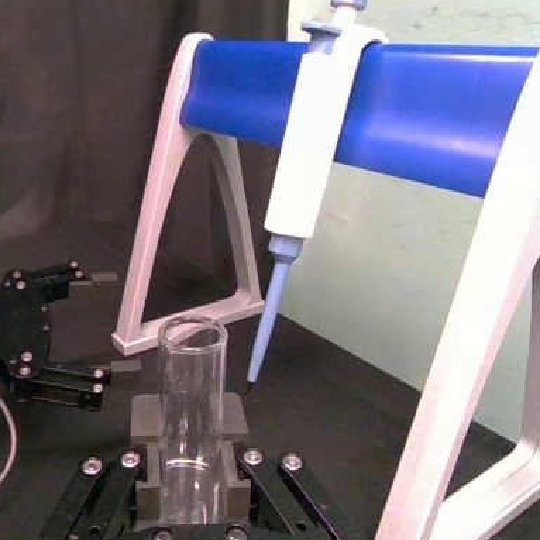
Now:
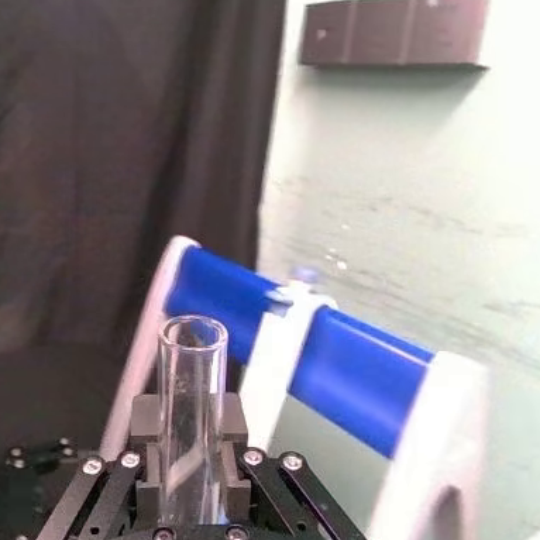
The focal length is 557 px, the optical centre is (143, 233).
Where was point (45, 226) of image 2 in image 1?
[47, 88]
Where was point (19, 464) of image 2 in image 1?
[20, 285]
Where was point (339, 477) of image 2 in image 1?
[392, 339]
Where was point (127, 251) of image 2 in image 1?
[141, 114]
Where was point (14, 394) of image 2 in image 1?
[31, 268]
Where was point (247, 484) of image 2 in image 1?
on the gripper
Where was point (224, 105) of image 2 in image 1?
out of view
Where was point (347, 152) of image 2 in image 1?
out of view
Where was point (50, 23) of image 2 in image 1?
out of view
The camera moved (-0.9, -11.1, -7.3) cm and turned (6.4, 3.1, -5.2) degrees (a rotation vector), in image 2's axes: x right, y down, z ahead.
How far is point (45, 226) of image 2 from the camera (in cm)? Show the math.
Same point in image 1: (47, 88)
Lens distortion: small
With the camera's turn undone = (47, 88) rotated by (-6.4, -3.1, 5.2) degrees = (29, 142)
Shift in y = 142 − 226 = -84 px
Pixels from centre = 142 − 233 = -91 px
Depth = (focal length × move down − pixels from centre × move ahead) / shift = (557 × (-11.1) − (-91) × (-7.3)) / (-84) = (-6182.7 − 664.3) / (-84) = -6847 / (-84) = 81.5 cm
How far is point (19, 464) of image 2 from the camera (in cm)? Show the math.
Same point in image 1: (20, 285)
Lens distortion: small
With the camera's turn undone = (20, 285) rotated by (-6.4, -3.1, 5.2) degrees = (-21, 337)
Shift in y = 337 − 464 = -127 px
Pixels from centre = 337 − 233 = 104 px
Depth = (focal length × move down − pixels from centre × move ahead) / shift = (557 × (-11.1) − 104 × (-7.3)) / (-127) = (-6182.7 − (-759.2)) / (-127) = -5423.5 / (-127) = 42.7 cm
